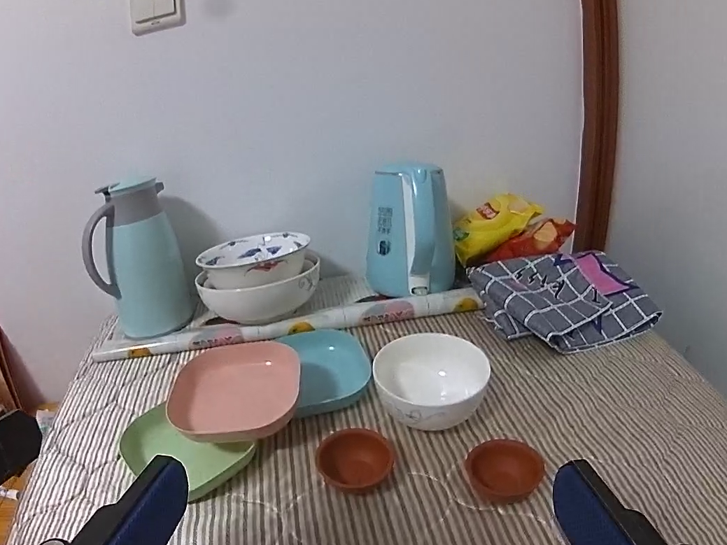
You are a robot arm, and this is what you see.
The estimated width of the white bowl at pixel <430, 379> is 11.9 centimetres.
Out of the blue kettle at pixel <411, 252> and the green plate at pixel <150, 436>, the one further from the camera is the blue kettle.
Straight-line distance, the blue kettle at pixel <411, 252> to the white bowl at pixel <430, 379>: 22.2 centimetres.
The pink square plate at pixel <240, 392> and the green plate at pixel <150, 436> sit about 11.9 centimetres from each other.
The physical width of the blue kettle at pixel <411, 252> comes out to 12.6 centimetres.
